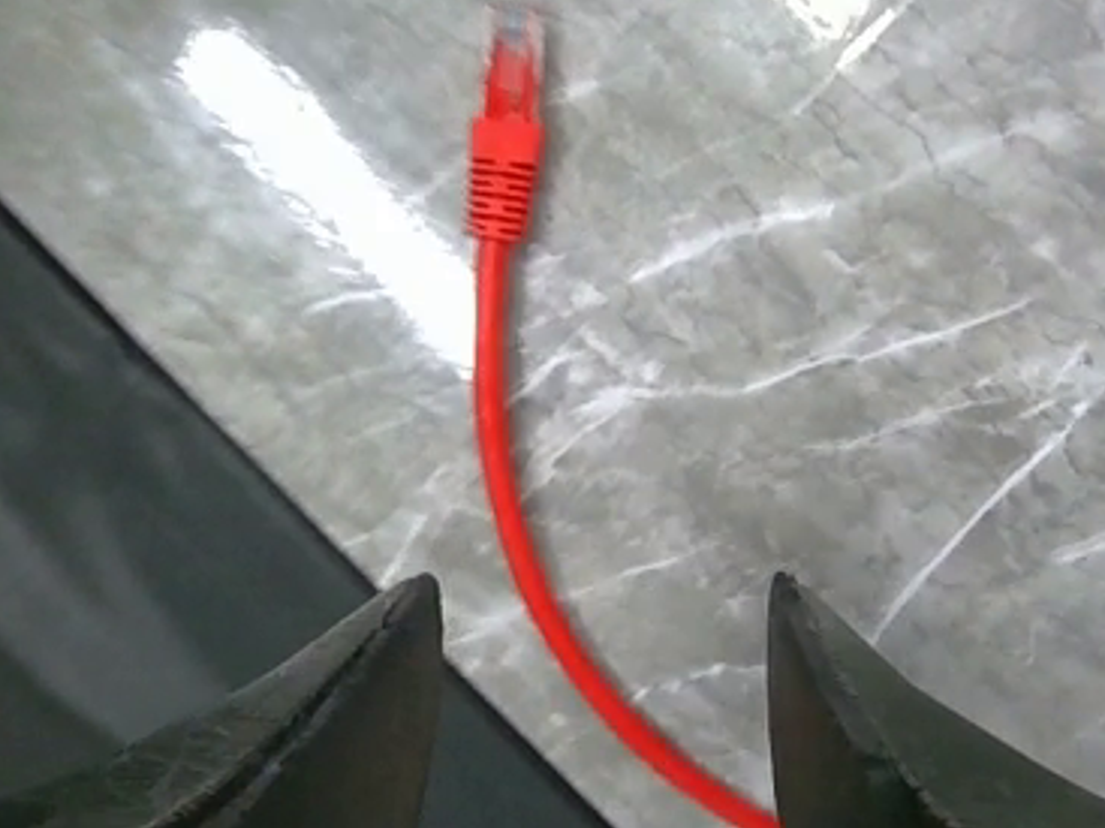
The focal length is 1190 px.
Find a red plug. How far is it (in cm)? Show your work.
Pixel: (507, 140)
Opposite edges: (501, 242), (512, 13)
Size in pixels = sqrt((512 - 501)**2 + (242 - 13)**2) = 229 px
True size ~ 4.2 cm
Distance from the camera = focal length * true size / size in pixels = 1190 * 4.2 / 229 = 21.8 cm
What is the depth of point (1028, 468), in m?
0.23
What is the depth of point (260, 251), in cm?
23.6
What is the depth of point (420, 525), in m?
0.24
